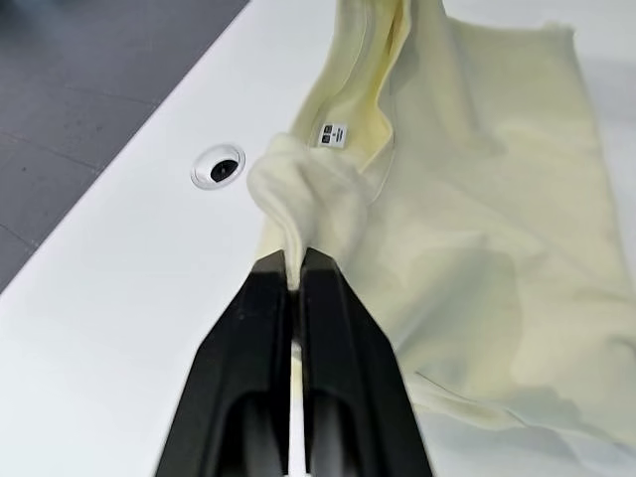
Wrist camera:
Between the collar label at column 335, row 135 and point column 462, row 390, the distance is 15.5 centimetres.
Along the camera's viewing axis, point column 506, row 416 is 15.0 centimetres out.
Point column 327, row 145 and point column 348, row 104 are 3.1 centimetres apart.
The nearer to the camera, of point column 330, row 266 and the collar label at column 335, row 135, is point column 330, row 266.
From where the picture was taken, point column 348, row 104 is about 18.4 centimetres away.
